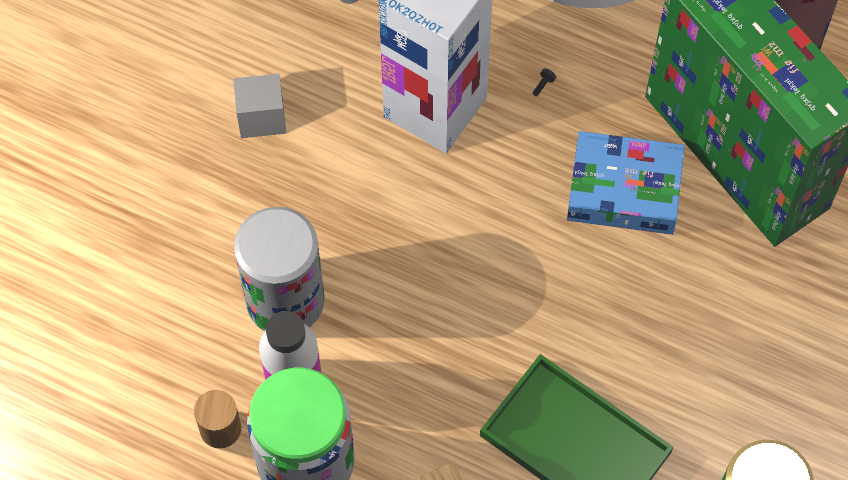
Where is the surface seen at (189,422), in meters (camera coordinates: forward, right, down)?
(1.679, -0.192, 0.150)

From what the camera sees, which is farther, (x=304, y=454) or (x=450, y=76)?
(x=450, y=76)

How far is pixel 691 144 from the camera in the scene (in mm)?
1770

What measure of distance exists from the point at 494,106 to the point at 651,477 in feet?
1.192

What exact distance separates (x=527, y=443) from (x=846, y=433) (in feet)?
0.857

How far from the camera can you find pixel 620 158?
174.2cm

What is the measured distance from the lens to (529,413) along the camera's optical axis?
5.506ft

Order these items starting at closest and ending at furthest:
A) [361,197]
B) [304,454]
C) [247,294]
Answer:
[304,454], [247,294], [361,197]

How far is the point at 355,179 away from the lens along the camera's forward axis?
1768 mm

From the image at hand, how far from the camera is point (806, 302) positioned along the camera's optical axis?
172.1 centimetres

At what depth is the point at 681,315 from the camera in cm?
171.6

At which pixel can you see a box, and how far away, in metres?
(626,182), 1.733 metres

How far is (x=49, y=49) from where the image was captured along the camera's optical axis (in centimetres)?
182.1

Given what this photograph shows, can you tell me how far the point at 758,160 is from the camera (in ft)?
5.472

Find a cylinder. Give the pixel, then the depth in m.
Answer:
(217, 418), 1.631 m

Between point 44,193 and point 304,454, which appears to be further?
point 44,193

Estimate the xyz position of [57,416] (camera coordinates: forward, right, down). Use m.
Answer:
(1.681, -0.301, 0.145)

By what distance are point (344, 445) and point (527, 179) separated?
32.5 centimetres

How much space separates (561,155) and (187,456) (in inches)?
16.32
